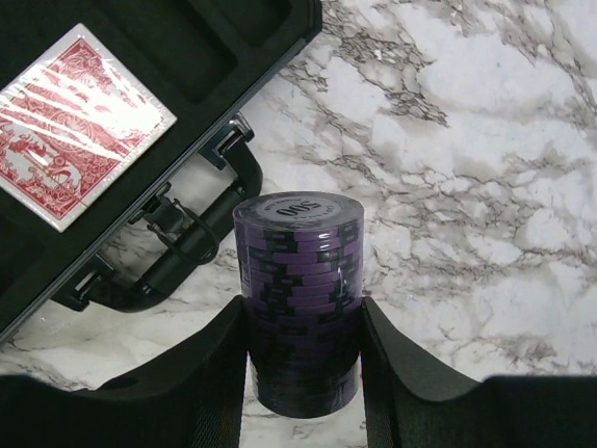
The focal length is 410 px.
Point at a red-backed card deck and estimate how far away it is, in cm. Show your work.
Position in the image: (76, 119)
Endpoints: (4, 188), (126, 68)
Apparent span = √((126 − 4)² + (188 − 68)²) = 171 px
Actual span ≈ 8.9 cm
Distance from the camera = focal length × actual span / apparent span = 410 × 8.9 / 171 = 21.3 cm
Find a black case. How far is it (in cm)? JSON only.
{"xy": [203, 54], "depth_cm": 25.1}
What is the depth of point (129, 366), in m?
0.301
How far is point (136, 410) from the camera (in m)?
0.052
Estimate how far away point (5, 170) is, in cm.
20.7
